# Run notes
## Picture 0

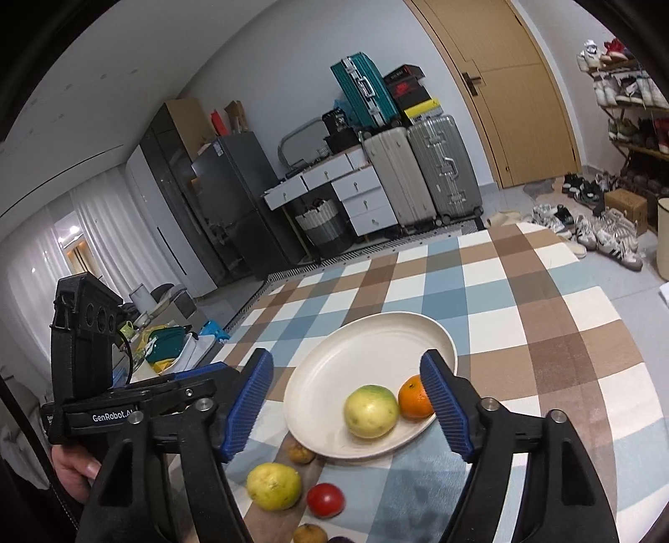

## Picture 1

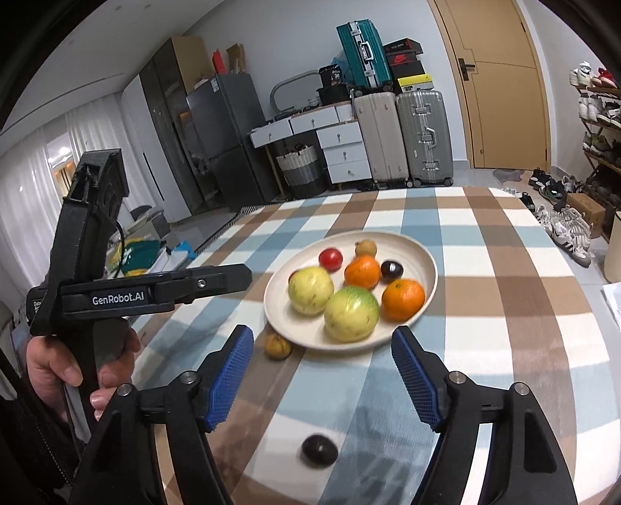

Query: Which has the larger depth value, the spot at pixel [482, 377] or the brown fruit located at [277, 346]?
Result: The brown fruit located at [277, 346] is farther.
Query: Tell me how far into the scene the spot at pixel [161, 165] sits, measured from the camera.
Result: I'd estimate 2.957 m.
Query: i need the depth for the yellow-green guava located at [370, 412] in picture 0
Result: 0.209 m.
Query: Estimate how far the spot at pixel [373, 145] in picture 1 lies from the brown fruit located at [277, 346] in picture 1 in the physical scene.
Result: I'd say 1.969 m.
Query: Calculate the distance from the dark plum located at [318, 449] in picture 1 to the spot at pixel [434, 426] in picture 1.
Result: roughly 0.118 m
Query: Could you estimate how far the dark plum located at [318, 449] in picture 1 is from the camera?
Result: 0.131 m, roughly.
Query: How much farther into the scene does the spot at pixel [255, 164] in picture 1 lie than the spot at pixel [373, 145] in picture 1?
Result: It's 0.529 m deeper.
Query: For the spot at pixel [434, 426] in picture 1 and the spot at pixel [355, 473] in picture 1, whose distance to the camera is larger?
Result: It would be the spot at pixel [355, 473] in picture 1.
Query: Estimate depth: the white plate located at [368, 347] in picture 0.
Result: The white plate located at [368, 347] in picture 0 sits about 0.359 m away.
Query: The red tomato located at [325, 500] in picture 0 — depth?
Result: The red tomato located at [325, 500] in picture 0 sits about 0.165 m away.
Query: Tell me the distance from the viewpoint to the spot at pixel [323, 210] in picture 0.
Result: 2.198 m.
